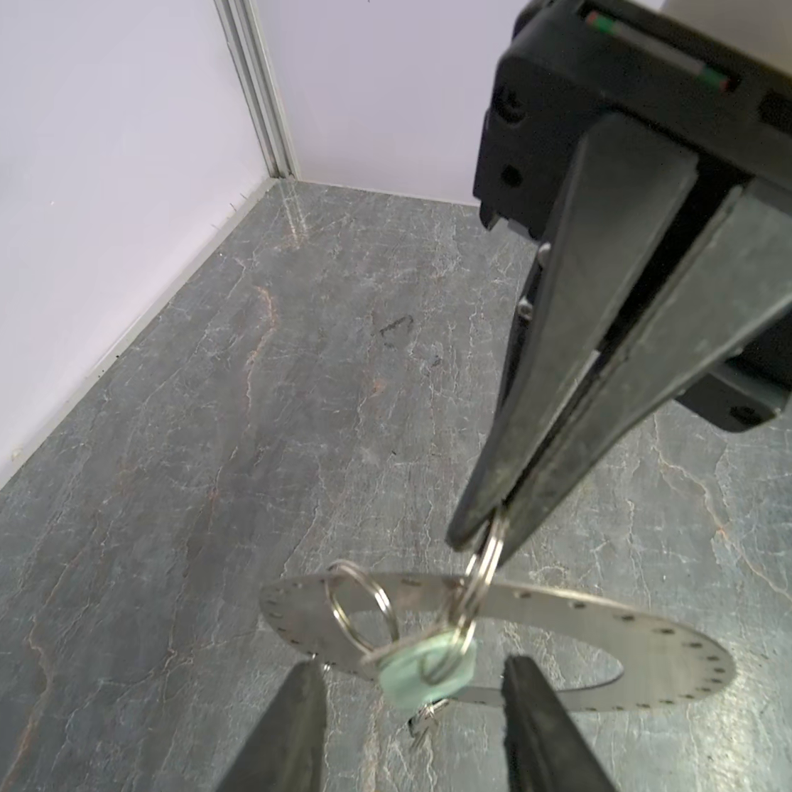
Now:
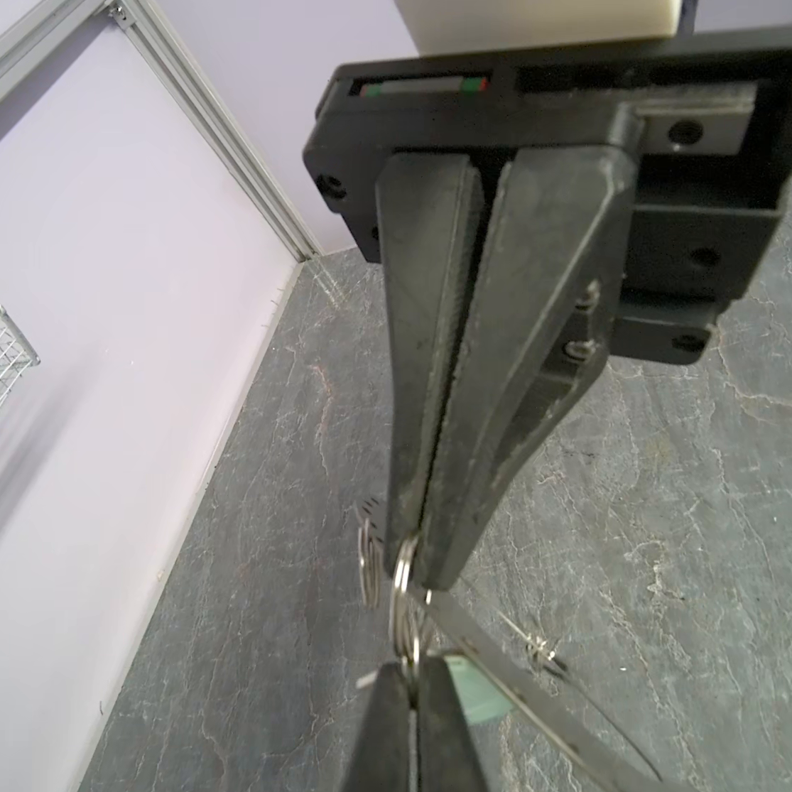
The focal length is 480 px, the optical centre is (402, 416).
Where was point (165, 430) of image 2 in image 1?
[71, 294]
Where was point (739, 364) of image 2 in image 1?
[667, 433]
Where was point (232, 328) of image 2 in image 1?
[181, 215]
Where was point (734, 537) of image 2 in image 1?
[627, 583]
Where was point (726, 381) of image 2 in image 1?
[653, 445]
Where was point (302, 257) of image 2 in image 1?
[277, 173]
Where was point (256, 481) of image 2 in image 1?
[165, 388]
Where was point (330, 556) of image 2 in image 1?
[232, 491]
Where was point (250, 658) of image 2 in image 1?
[110, 574]
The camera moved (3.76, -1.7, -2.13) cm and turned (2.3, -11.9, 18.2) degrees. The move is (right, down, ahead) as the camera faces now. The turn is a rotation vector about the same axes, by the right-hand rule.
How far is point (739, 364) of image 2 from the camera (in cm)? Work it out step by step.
In image 1: (667, 433)
Lens distortion: small
With the camera's turn undone = (667, 433) rotated by (-2.3, 11.9, -18.2) degrees = (808, 342)
Parallax in x = 808 - 739 = 69 px
Pixels from centre = 808 - 402 = 406 px
Depth = (focal length × move right - pixels from centre × move ahead) / parallax = (480 × 3.76 - 406 × (-2.13)) / 69 = (1804.8 - (-864.78)) / 69 = 2669.58 / 69 = 38.7 cm
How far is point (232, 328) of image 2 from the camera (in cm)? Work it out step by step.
In image 1: (181, 215)
Lens distortion: small, but non-square pixels can throw off triangulation
Depth ≈ 71.7 cm
